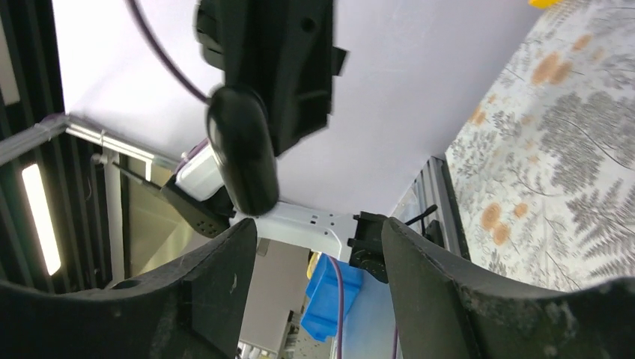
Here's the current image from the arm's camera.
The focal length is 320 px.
Question: Would you say pixel x=111, y=62 or pixel x=111, y=279 is farther from the camera?
Answer: pixel x=111, y=279

Question: Guess how far pixel x=102, y=183 is from the lens.
Answer: about 309.6 centimeters

Question: is pixel x=416, y=137 behind pixel x=525, y=126 depth-wise
Write 1 for yes and 0 for no.
Answer: 1

Question: Could you estimate how far pixel x=66, y=261 is from the camera?
Answer: about 302.5 centimeters

Question: Let me know the depth of pixel x=312, y=155.
Answer: about 79.6 centimeters

Question: How far is pixel x=525, y=126 located from pixel x=312, y=155?
Answer: about 46.5 centimeters

